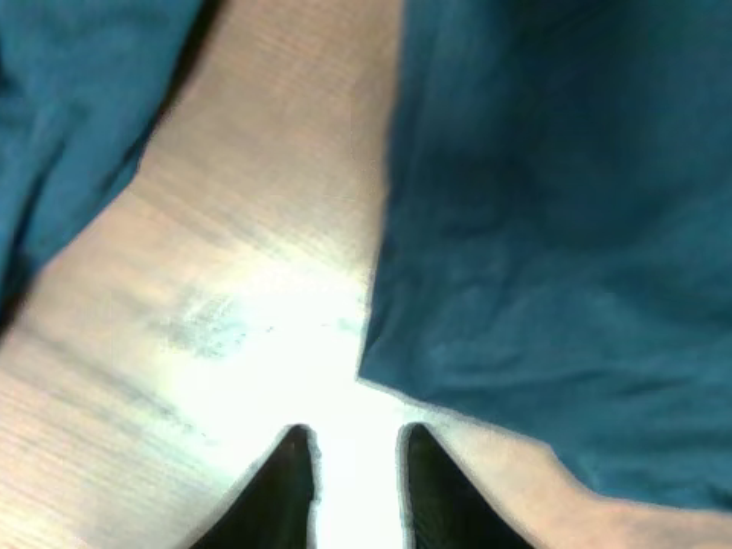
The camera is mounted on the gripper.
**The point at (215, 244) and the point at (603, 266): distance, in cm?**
Approx. 15.0 cm.

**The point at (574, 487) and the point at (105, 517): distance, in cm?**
Approx. 19.9 cm.

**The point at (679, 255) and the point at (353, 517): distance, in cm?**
Approx. 16.6 cm.

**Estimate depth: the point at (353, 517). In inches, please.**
Approx. 8.1 in.

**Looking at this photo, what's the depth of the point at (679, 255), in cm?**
Approx. 18.7 cm.

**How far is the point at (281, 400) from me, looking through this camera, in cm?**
Approx. 20.1 cm.

